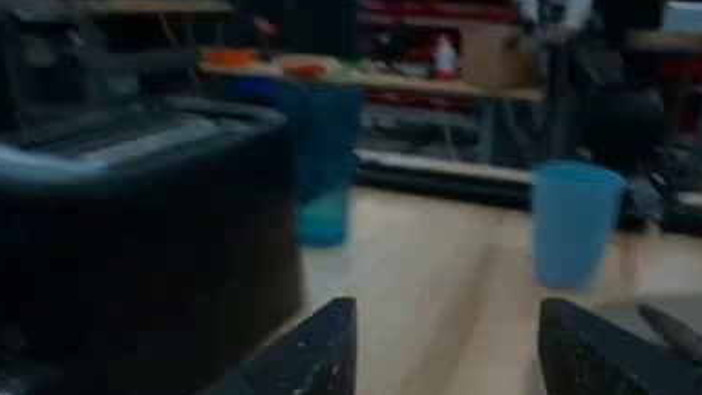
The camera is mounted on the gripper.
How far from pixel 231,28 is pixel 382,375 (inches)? roughly 175.1in
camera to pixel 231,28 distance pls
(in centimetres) roughly 453.8cm
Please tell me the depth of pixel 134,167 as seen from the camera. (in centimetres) roughly 32.3cm
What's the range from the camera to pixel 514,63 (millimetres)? roughly 2578mm
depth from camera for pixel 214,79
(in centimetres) roughly 344.3cm
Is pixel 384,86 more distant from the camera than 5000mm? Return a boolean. false
